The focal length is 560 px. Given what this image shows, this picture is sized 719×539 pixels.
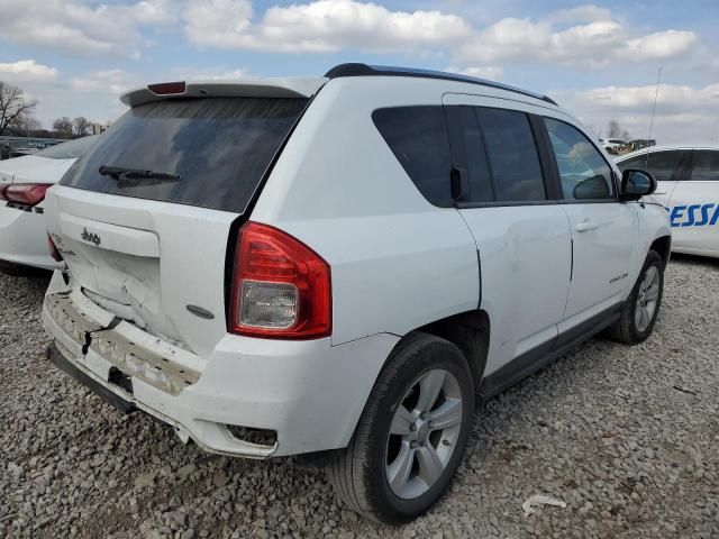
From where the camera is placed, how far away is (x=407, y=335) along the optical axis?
6.74 ft

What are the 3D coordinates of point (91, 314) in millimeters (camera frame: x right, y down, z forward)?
(-1122, 191, 2326)

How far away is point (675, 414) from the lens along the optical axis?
3268 millimetres

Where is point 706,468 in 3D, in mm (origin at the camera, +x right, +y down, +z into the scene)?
(1703, 980, 2729)

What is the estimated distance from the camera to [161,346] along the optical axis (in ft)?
6.57

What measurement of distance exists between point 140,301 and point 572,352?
3.26 meters

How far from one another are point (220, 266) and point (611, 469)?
215 centimetres

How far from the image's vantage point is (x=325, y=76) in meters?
2.04

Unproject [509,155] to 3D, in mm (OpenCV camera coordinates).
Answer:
(749, -570, 2775)

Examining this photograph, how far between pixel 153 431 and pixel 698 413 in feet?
10.2

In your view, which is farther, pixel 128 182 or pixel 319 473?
pixel 319 473

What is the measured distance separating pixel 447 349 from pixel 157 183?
1264 millimetres

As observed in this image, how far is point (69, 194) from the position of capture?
2.32 metres

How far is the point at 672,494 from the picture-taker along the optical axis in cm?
253

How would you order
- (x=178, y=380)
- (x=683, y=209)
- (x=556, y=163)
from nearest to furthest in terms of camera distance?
(x=178, y=380)
(x=556, y=163)
(x=683, y=209)

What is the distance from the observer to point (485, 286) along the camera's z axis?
7.58 feet

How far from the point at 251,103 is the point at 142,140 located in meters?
0.57

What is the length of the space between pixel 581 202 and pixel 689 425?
140 cm

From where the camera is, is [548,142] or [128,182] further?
[548,142]

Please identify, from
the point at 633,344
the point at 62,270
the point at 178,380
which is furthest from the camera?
the point at 633,344

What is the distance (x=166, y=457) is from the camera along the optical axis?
2.63m

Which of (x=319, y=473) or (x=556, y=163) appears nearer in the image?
(x=319, y=473)

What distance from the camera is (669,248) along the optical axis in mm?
4637
